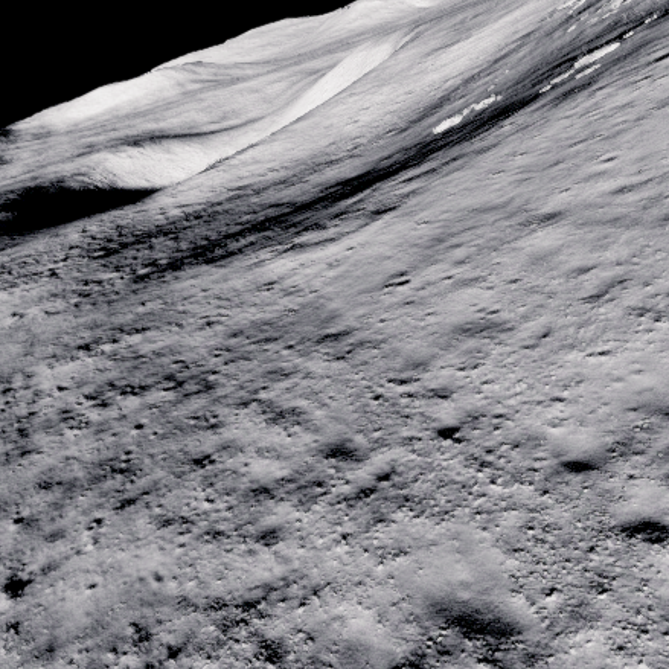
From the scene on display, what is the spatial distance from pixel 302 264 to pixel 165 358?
6207 mm

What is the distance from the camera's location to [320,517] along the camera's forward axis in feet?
29.4

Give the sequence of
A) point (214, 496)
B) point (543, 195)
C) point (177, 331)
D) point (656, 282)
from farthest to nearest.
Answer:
1. point (177, 331)
2. point (543, 195)
3. point (214, 496)
4. point (656, 282)

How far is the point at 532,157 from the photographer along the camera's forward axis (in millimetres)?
15987

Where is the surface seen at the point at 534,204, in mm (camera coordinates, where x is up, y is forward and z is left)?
(3768, 13614, -5749)

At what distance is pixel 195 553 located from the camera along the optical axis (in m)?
9.53

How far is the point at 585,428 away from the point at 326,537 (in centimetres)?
452

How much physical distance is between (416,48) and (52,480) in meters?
64.5

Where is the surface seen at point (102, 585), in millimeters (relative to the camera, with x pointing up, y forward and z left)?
(-4638, 9871, 4347)

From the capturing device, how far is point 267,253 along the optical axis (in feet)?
75.8

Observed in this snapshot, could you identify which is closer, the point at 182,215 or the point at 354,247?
the point at 354,247

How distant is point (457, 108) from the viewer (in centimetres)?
3303

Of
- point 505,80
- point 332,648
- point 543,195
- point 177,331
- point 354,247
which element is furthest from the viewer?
point 505,80

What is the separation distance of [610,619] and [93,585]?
8808 mm

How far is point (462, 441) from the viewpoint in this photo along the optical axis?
877 cm

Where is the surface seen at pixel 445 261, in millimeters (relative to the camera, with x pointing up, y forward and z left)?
(2137, 13673, -3171)

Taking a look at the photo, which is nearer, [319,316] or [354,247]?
[319,316]

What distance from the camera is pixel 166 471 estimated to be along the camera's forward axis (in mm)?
11909

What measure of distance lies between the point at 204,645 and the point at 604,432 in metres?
6.85

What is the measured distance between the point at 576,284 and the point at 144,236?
3853 cm

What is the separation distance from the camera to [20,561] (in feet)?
37.7

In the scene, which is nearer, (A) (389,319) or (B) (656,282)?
(B) (656,282)

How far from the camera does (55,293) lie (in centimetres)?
3381
